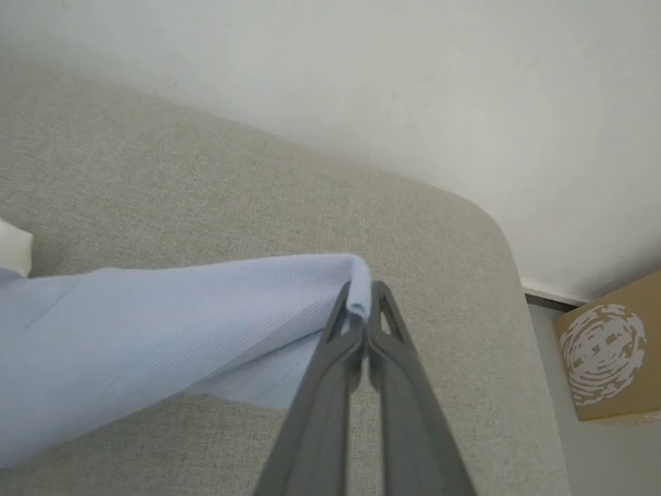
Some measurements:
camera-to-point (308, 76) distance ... 0.432 metres
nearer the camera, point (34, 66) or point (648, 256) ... Point (34, 66)
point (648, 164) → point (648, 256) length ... 0.277 metres
